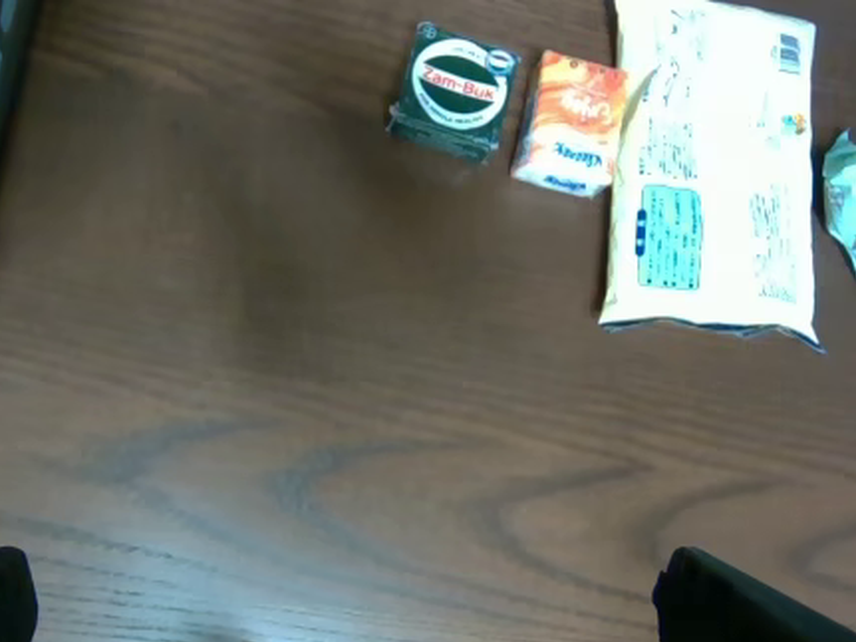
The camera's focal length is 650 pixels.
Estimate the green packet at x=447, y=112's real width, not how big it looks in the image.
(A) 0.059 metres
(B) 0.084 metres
A
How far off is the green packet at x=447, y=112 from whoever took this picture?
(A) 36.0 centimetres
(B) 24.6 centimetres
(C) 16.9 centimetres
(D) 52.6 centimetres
A
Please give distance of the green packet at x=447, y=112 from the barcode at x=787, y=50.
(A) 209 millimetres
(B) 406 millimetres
A
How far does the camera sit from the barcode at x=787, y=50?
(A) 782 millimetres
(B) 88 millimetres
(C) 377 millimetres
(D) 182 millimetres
C
